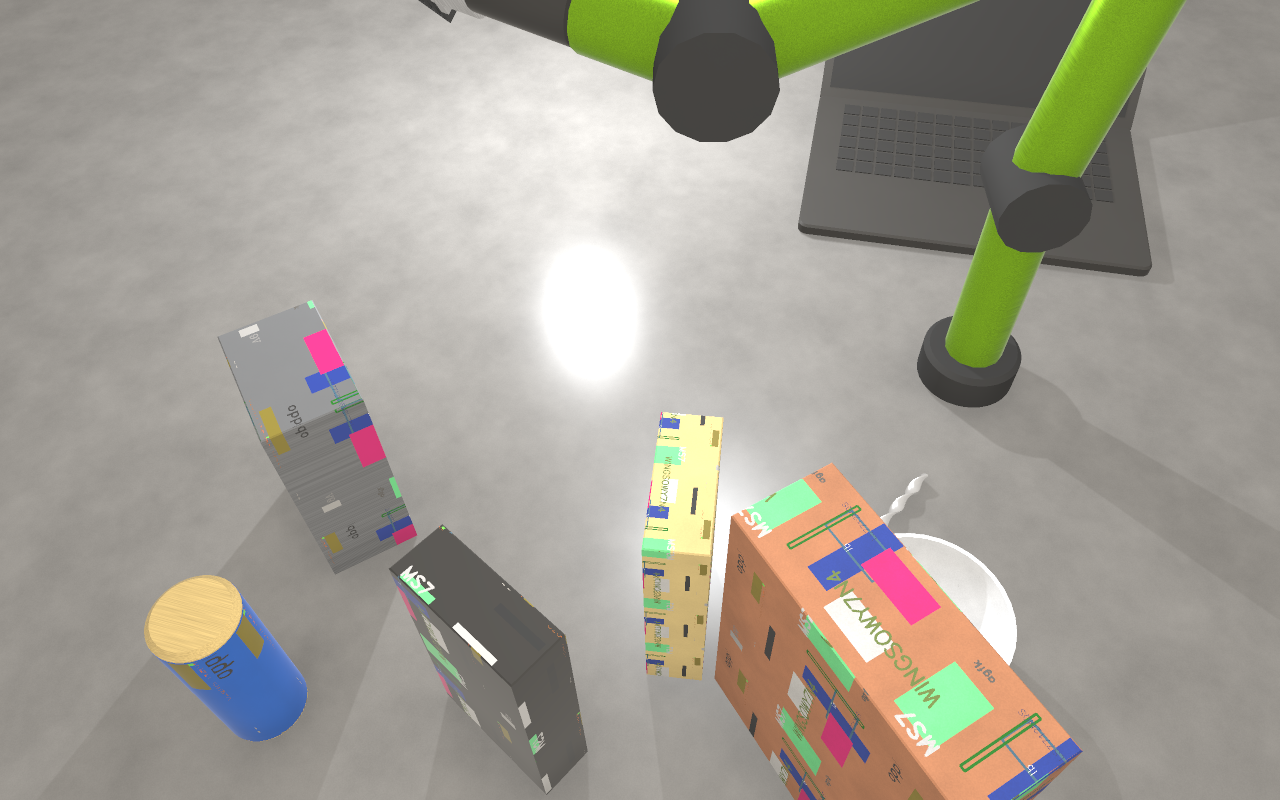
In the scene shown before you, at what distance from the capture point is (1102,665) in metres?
0.641

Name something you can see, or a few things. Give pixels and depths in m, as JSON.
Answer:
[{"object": "can", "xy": [226, 657], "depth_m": 0.533}]

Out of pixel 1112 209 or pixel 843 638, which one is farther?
pixel 1112 209

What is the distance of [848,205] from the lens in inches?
36.13

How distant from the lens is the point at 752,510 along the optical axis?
1.571 feet

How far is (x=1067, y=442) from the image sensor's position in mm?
755

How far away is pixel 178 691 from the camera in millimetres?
643

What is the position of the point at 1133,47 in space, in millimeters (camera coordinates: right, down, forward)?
(279, -199, 540)

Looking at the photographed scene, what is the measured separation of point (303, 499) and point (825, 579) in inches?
13.76

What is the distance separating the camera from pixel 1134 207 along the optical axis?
0.907m

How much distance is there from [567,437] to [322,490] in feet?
0.687

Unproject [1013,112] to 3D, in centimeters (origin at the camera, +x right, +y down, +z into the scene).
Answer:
(39.0, -30.1, 99.9)

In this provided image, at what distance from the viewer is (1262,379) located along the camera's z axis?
31.11 inches

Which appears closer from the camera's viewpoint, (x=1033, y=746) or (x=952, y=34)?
(x=1033, y=746)

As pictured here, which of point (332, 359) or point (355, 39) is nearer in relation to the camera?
point (332, 359)

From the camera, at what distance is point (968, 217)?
0.903 meters

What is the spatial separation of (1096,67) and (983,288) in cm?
18.4

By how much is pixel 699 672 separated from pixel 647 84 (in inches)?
27.24
